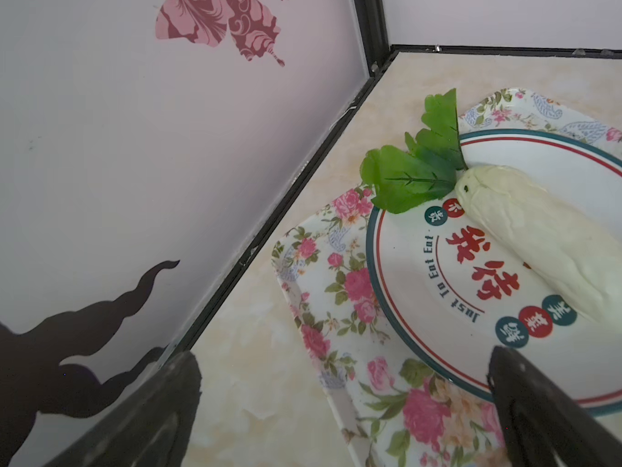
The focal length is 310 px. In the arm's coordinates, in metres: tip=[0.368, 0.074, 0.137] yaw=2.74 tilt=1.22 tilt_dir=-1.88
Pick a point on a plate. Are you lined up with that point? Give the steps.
Plate: pixel (463, 297)
Spot straight below the gripper: (392, 431)
Error right in the picture ≈ 0.058 m
Error up in the picture ≈ 0.068 m
Picture right, in the arm's axes = (cos(yaw), sin(yaw)) = (cos(2.74), sin(2.74)) = (-0.920, 0.391)
Picture up, in the arm's axes = (-sin(yaw), cos(yaw)) = (-0.391, -0.920)
Move = error right * picture right + error up * picture up = 0.058 * (-0.920, 0.391) + 0.068 * (-0.391, -0.920) = (-0.080, -0.040) m
Goal = tip + move = (0.368, 0.074) + (-0.080, -0.040) = (0.288, 0.034) m
Length of the move = sqrt((-0.080)^2 + (-0.040)^2) = 0.089 m
Lined up (within 0.02 m)? 0.089 >= 0.02, so no
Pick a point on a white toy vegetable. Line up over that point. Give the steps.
White toy vegetable: pixel (582, 261)
Spot straight below the gripper: (392, 431)
Error right in the picture ≈ 0.117 m
Error up in the picture ≈ 0.062 m
Picture right, in the arm's axes = (cos(yaw), sin(yaw)) = (cos(2.74), sin(2.74)) = (-0.920, 0.391)
Picture up, in the arm's axes = (-sin(yaw), cos(yaw)) = (-0.391, -0.920)
Move = error right * picture right + error up * picture up = 0.117 * (-0.920, 0.391) + 0.062 * (-0.391, -0.920) = (-0.132, -0.011) m
Goal = tip + move = (0.368, 0.074) + (-0.132, -0.011) = (0.236, 0.063) m
Length of the move = sqrt((-0.132)^2 + (-0.011)^2) = 0.132 m
Already lined up (within 0.02 m)? 0.132 >= 0.02, so no
